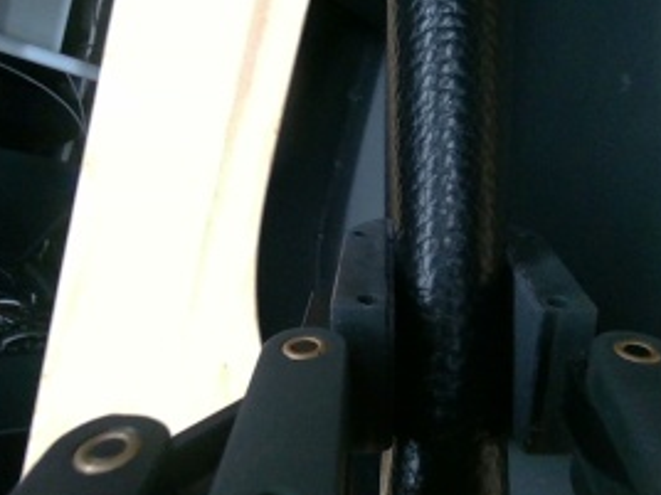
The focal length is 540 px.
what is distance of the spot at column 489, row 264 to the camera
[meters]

0.088 meters

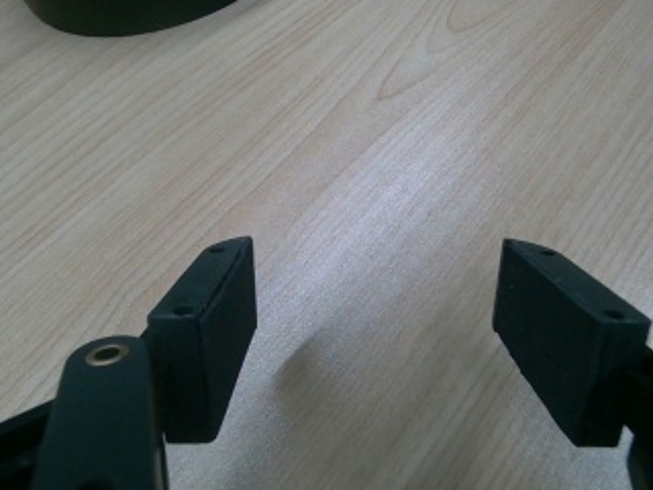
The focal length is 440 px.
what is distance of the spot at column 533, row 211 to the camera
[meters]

0.129 meters

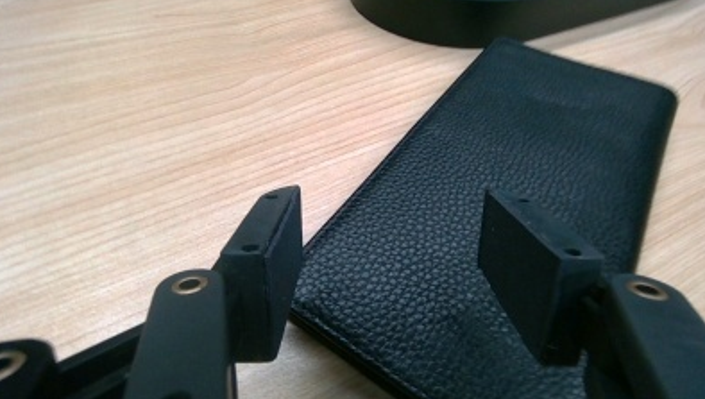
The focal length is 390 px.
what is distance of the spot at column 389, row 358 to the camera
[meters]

0.098 meters

